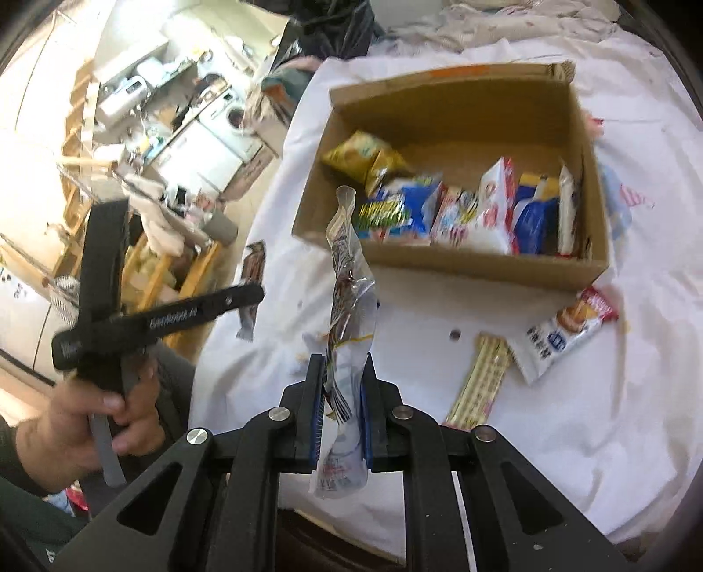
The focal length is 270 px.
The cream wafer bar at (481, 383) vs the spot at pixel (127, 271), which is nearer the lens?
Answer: The cream wafer bar at (481, 383) is nearer.
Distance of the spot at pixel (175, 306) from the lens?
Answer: Roughly 140 millimeters from the viewpoint.
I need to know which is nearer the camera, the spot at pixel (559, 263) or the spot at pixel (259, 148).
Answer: That's the spot at pixel (559, 263).
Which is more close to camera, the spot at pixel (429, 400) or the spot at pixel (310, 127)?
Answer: The spot at pixel (429, 400) is closest.
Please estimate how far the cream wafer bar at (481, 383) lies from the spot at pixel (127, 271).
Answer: Estimated: 2032 millimeters.
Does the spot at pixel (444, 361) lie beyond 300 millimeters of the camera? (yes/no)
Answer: No
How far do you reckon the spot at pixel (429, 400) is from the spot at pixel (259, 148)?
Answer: ~3091 millimeters
